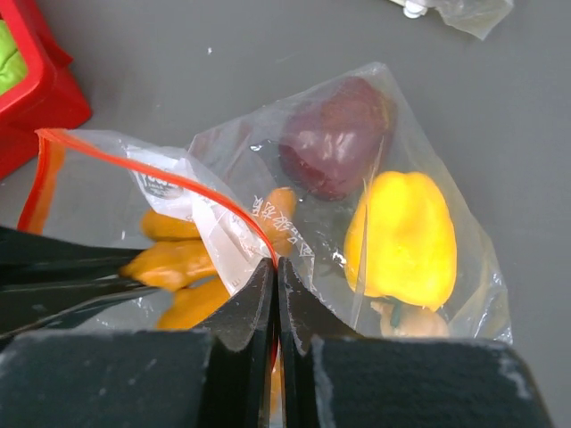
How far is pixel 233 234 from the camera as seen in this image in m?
0.157

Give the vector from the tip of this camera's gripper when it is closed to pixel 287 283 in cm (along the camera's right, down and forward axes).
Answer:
(0.4, 0.1, -3.9)

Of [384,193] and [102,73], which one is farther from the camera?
[102,73]

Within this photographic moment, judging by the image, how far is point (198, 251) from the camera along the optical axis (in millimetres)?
175

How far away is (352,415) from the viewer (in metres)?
0.029

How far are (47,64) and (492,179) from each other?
1.140ft

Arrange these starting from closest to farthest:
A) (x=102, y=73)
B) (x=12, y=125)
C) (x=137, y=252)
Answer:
(x=137, y=252) → (x=12, y=125) → (x=102, y=73)

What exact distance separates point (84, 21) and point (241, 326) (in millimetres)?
399

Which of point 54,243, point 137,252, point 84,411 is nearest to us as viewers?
point 84,411

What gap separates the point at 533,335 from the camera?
0.816ft

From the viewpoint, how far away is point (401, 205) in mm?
212

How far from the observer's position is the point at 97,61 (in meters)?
0.340

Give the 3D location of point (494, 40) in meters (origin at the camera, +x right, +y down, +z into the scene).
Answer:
(0.171, -0.144, 0.282)

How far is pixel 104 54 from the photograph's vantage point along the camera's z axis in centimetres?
34.0

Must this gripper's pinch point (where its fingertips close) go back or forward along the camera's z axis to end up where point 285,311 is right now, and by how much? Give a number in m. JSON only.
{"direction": "back", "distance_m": 0.060}

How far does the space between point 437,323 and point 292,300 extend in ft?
0.620

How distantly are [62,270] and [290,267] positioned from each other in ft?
0.329

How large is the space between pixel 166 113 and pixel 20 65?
119 mm

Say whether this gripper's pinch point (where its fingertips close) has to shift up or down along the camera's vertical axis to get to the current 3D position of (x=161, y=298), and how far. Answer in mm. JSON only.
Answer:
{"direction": "down", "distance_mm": 49}

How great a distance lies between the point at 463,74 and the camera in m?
0.282

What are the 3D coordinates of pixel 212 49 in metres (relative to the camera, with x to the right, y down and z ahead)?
(-0.067, -0.155, 0.322)

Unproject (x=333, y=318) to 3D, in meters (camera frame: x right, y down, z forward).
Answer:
(0.012, 0.025, 0.085)

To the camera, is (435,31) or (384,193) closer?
(384,193)

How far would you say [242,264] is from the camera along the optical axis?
0.153m

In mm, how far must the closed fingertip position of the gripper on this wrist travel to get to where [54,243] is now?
97

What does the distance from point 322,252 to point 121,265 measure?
145mm

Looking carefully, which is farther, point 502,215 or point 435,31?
point 435,31
